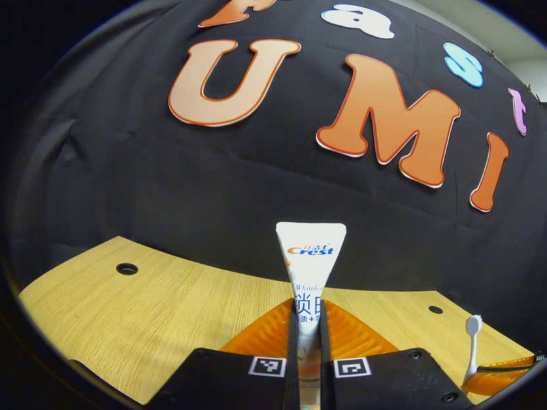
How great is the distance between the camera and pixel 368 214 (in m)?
0.497

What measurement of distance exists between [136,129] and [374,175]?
2.244 feet

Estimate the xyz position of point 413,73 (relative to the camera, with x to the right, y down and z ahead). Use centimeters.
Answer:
(38.7, -45.5, 39.3)

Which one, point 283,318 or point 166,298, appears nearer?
point 283,318

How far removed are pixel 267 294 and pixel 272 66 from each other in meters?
0.656

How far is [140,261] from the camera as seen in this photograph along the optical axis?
1.548 ft

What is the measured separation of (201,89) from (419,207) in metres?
0.695

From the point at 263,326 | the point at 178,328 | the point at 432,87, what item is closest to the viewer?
the point at 263,326

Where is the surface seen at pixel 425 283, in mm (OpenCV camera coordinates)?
(506, 307, 526)

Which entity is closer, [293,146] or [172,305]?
[172,305]

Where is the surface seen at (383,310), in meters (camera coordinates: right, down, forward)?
(0.278, 0.316, 0.425)

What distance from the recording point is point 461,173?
1.428 feet

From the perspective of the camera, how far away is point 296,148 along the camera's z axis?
0.473m

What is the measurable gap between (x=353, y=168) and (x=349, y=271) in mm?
320

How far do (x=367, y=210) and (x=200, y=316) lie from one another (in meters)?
0.478

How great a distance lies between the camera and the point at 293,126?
1.515 feet

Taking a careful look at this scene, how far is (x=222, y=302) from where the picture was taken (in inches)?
15.95

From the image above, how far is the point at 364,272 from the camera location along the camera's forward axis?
0.525 meters

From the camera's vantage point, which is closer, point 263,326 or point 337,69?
point 263,326

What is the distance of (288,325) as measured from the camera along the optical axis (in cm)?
9.9

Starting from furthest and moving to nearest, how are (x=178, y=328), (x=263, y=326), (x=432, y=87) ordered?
(x=432, y=87), (x=178, y=328), (x=263, y=326)

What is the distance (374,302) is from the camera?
1.530 feet

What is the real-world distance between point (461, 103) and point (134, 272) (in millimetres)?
1096
